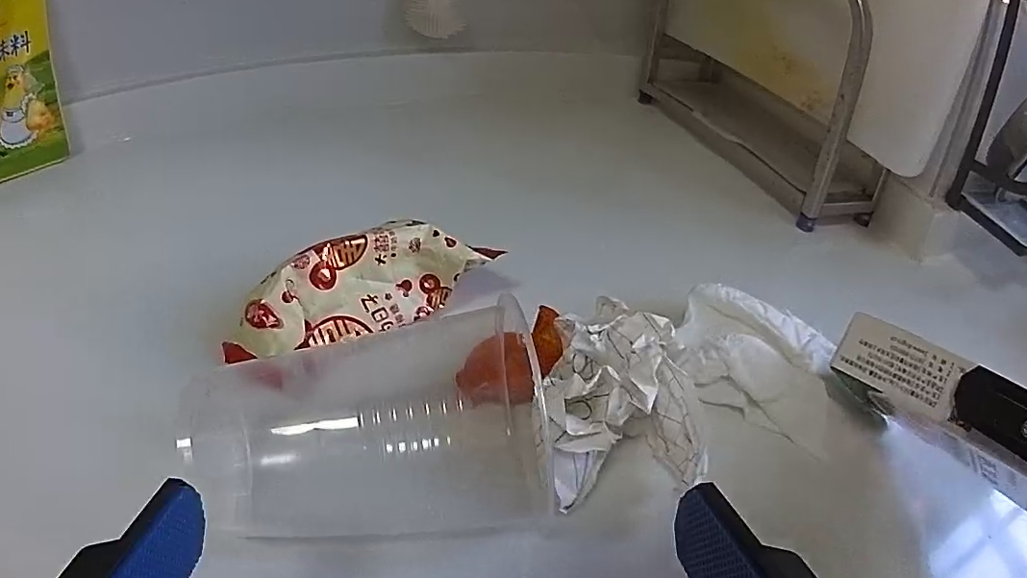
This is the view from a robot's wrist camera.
For the snack wrapper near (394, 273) to get to the metal stand near (747, 126), it must be dragged across the image to the right.
Considering only the image's vertical axis, the way the metal stand near (747, 126) lies from the snack wrapper is up.
Pushing the metal stand near (747, 126) to the snack wrapper moves it, in depth from the camera, closer
